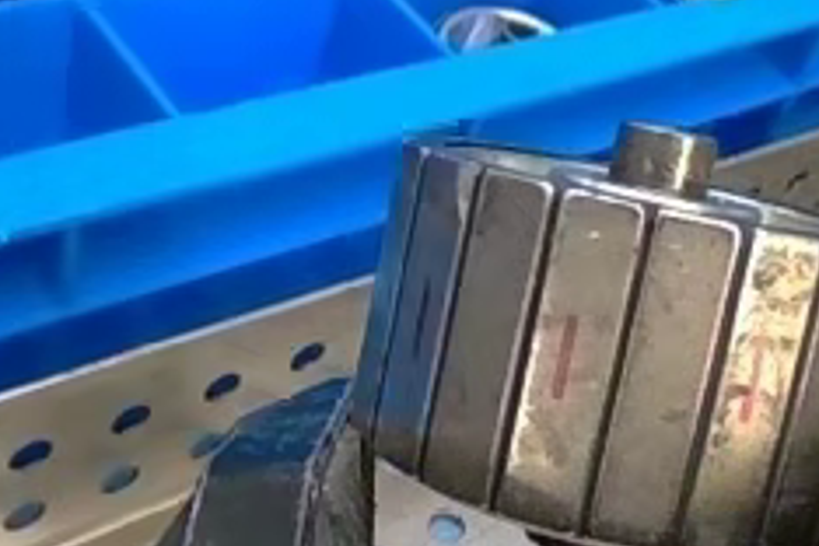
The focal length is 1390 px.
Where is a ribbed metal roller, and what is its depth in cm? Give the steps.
Pixel: (635, 358)
Opposite edges: (576, 540), (678, 129)
Size in the image = sqrt((678 - 576)^2 + (540 - 129)^2) = 423 px
Physical size: about 2.7 cm
Distance = focal length * physical size / size in the image = 1390 * 2.7 / 423 = 8.9 cm
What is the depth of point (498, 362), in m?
0.085
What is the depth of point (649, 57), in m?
0.226
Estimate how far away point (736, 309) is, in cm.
8.2
